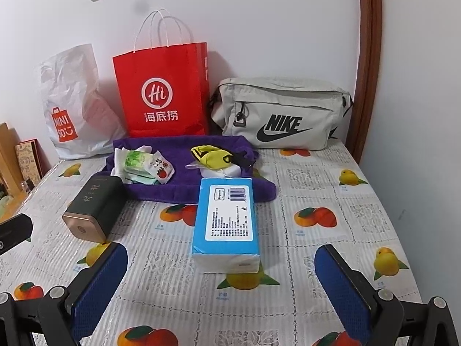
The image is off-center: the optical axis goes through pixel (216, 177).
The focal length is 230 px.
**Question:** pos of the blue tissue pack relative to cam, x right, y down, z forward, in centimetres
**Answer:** (0.6, 8.5, 28.4)

